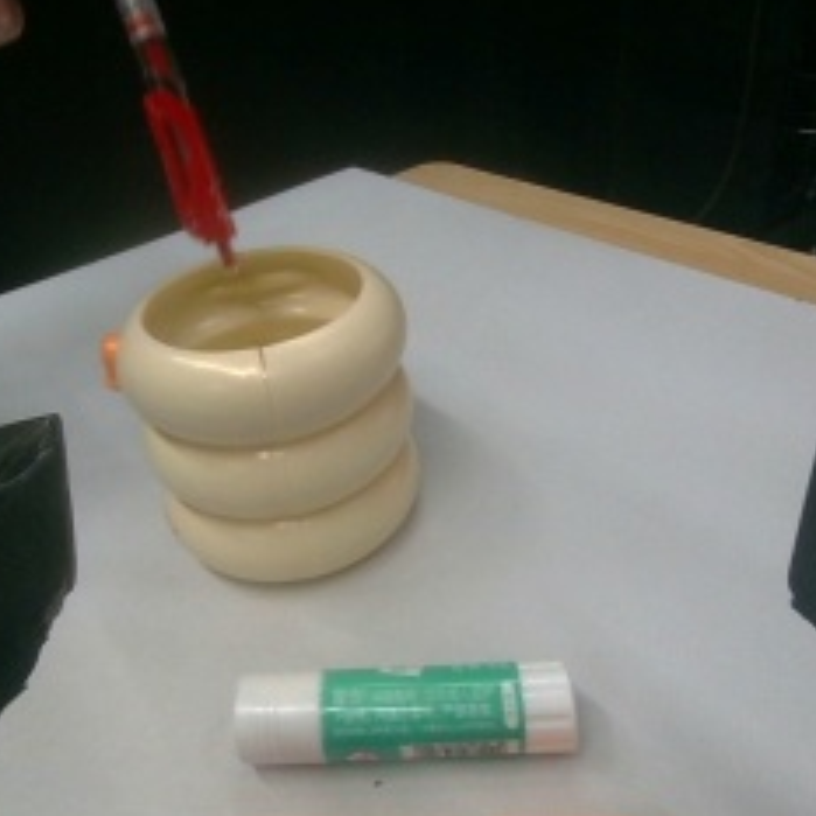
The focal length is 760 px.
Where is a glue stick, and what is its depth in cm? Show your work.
Position in the image: (404, 712)
Endpoints: (236, 722), (575, 705)
Apparent span = sqrt((575 - 236)^2 + (722 - 705)^2) = 339 px
Real span ≈ 9.5 cm
Depth = focal length * real span / apparent span = 760 * 9.5 / 339 = 21.3 cm
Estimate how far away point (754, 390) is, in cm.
34.7
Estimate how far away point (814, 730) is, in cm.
21.6
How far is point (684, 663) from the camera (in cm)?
23.8
